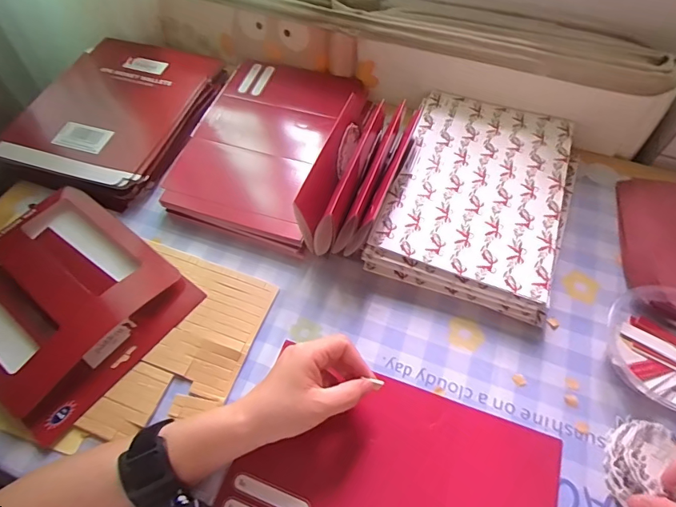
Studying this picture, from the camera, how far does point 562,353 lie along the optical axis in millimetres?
444

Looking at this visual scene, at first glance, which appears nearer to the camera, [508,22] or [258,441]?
[258,441]

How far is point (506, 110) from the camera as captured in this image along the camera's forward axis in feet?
1.876

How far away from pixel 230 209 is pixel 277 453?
285 mm

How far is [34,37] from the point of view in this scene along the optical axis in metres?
0.800

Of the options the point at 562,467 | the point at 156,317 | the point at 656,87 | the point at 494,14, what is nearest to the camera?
the point at 562,467

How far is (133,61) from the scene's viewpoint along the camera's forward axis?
0.616 meters

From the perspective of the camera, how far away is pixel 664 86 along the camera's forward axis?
506 millimetres

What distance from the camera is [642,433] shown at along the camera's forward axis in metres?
0.386

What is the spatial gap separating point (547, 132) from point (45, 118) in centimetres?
66.2

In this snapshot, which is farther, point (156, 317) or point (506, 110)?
point (506, 110)

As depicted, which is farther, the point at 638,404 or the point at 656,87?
the point at 656,87

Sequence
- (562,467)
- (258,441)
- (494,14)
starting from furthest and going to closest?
(494,14), (562,467), (258,441)

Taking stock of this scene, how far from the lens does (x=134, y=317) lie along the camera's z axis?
1.378 feet

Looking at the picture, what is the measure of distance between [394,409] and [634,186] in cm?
39.4

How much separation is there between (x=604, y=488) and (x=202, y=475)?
12.87 inches

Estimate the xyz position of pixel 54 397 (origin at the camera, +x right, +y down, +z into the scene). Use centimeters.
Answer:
(-25.3, 12.8, 37.9)

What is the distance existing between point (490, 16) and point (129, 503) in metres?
0.641

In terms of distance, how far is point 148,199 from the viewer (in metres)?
0.521

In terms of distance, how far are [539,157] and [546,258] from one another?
138 millimetres

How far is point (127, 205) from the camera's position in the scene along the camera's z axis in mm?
511

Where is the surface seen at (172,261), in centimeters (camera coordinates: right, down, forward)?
(-18.0, 0.8, 46.9)

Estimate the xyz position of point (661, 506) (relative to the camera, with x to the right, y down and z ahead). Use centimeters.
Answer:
(23.2, 18.3, 33.8)
